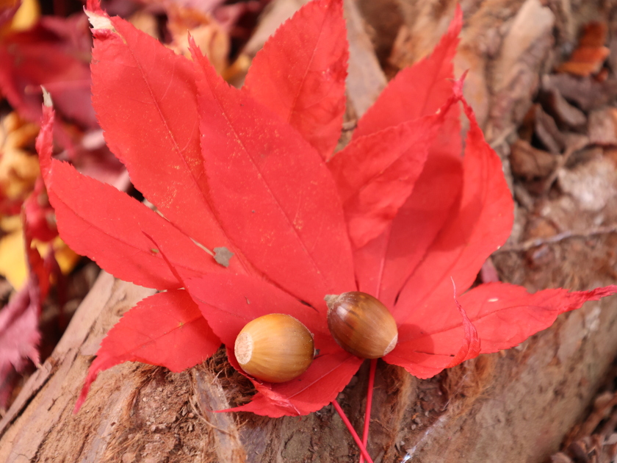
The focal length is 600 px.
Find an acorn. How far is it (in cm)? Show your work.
Pixel: (275, 347)
Edges: (235, 347), (313, 347)
Size in the image = 313 - 235 = 78 px
Actual size ≈ 1.7 cm
Depth = focal length × actual size / size in the image = 600 × 1.7 / 78 = 13.1 cm
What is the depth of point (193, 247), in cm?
14.4
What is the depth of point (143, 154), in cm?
14.1
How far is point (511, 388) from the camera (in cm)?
16.9
